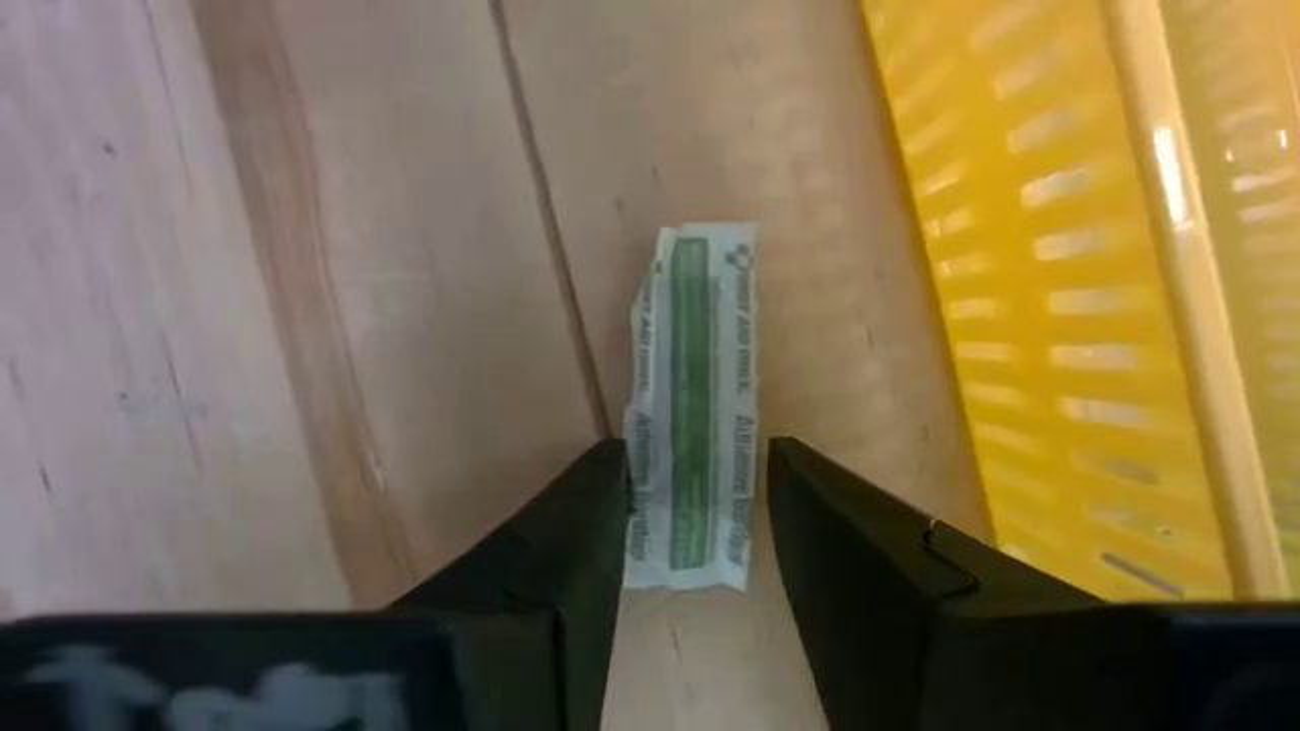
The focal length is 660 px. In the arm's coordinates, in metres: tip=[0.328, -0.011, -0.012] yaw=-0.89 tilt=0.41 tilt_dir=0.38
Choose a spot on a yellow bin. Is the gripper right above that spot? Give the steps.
Yellow bin: pixel (1093, 112)
Spot straight below the gripper: (710, 474)
Error right in the picture ≈ 0.029 m
Error up in the picture ≈ 0.042 m
Picture right, in the arm's axes = (cos(yaw), sin(yaw)) = (cos(-0.89), sin(-0.89)) = (0.629, -0.777)
Picture up, in the arm's axes = (-sin(yaw), cos(yaw)) = (0.777, 0.629)
Move = error right · picture right + error up · picture up = 0.029 · (0.629, -0.777) + 0.042 · (0.777, 0.629) = (0.051, 0.004) m
Target = tip + move = (0.328, -0.011) + (0.051, 0.004) = (0.379, -0.007) m
Length of the move = √(0.051² + 0.004²) = 0.051 m
Lined up (within 0.02 m)? 0.051 ≥ 0.02, so no
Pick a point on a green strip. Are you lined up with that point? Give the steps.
Green strip: pixel (687, 275)
Spot straight below the gripper: (710, 474)
Error right in the picture ≈ -0.007 m
Error up in the picture ≈ 0.031 m
Picture right, in the arm's axes = (cos(yaw), sin(yaw)) = (cos(-0.89), sin(-0.89)) = (0.629, -0.777)
Picture up, in the arm's axes = (-sin(yaw), cos(yaw)) = (0.777, 0.629)
Move = error right · picture right + error up · picture up = -0.007 · (0.629, -0.777) + 0.031 · (0.777, 0.629) = (0.020, 0.025) m
Target = tip + move = (0.328, -0.011) + (0.020, 0.025) = (0.348, 0.014) m
Length of the move = √(0.020² + 0.025²) = 0.032 m
Lined up (within 0.02 m)? 0.032 ≥ 0.02, so no
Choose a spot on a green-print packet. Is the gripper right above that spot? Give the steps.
Green-print packet: pixel (693, 409)
Spot straight below the gripper: (710, 474)
Error right in the picture ≈ -0.005 m
Error up in the picture ≈ 0.011 m
Picture right, in the arm's axes = (cos(yaw), sin(yaw)) = (cos(-0.89), sin(-0.89)) = (0.629, -0.777)
Picture up, in the arm's axes = (-sin(yaw), cos(yaw)) = (0.777, 0.629)
Move = error right · picture right + error up · picture up = -0.005 · (0.629, -0.777) + 0.011 · (0.777, 0.629) = (0.005, 0.011) m
Target = tip + move = (0.328, -0.011) + (0.005, 0.011) = (0.333, 0.000) m
Length of the move = √(0.005² + 0.011²) = 0.012 m
Lined up (within 0.02 m)? 0.012 < 0.02, so yes
